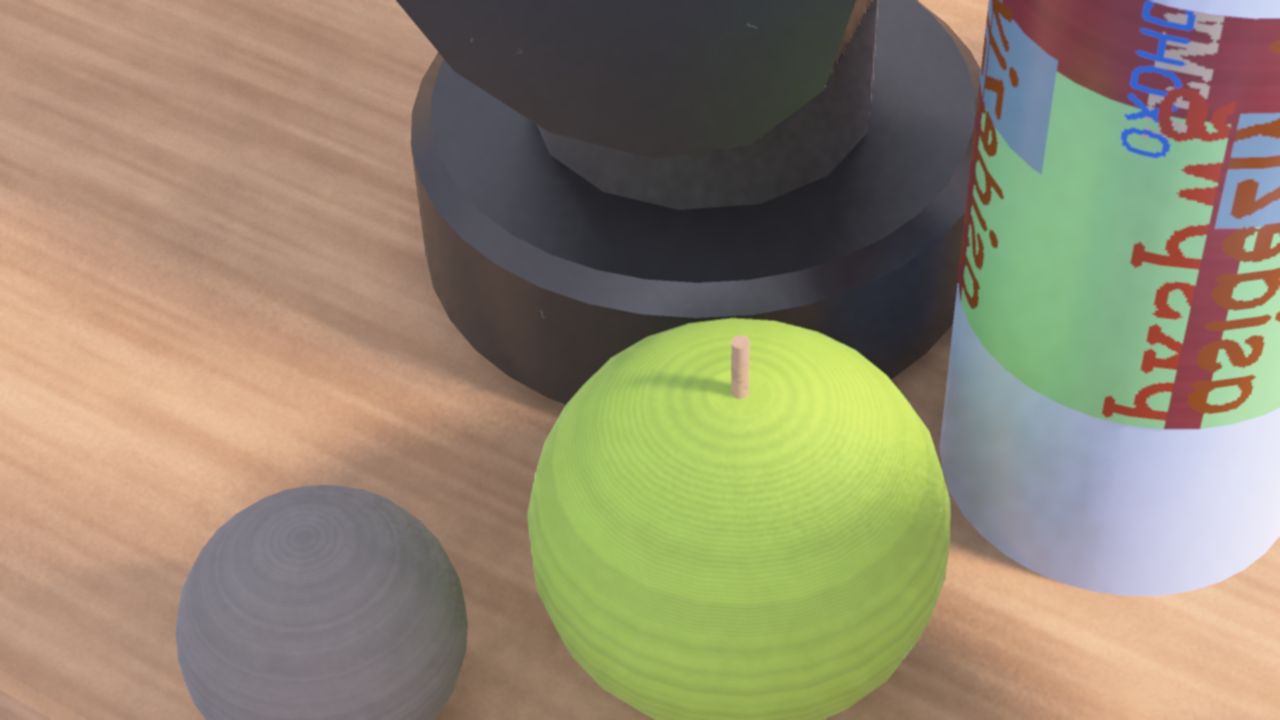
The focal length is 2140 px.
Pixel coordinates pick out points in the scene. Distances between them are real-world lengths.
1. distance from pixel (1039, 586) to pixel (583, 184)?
10.2 cm
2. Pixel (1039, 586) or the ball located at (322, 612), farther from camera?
Pixel (1039, 586)
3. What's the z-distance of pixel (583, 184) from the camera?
36.6 cm
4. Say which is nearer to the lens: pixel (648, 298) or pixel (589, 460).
Pixel (589, 460)
